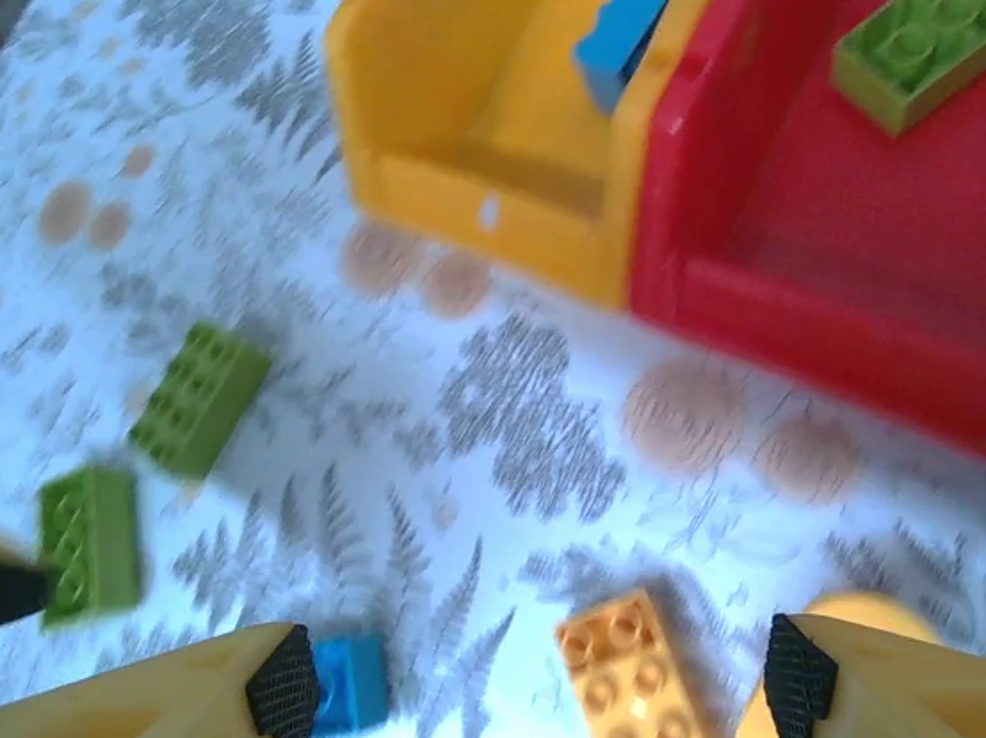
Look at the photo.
(1) To give the slanted blue brick at (607, 57) more sideways clearance from the big blue brick at (351, 662), which way should the slanted blue brick at (607, 57) be slid in the image, right or left?
Solution: right
(2) Suppose you stand behind the camera facing the same way. Which shoulder, right or left, is the green brick at (967, 13) closer to?
Solution: right
(3) In a mirror-image copy of this picture, where would the slanted blue brick at (607, 57) be relative to the green brick at (967, 13): left or right?
Solution: right
(4) If paint floods the photo upward from the bottom, does the big blue brick at (351, 662) stay clear of it longer than the green brick at (967, 13)?
Solution: no
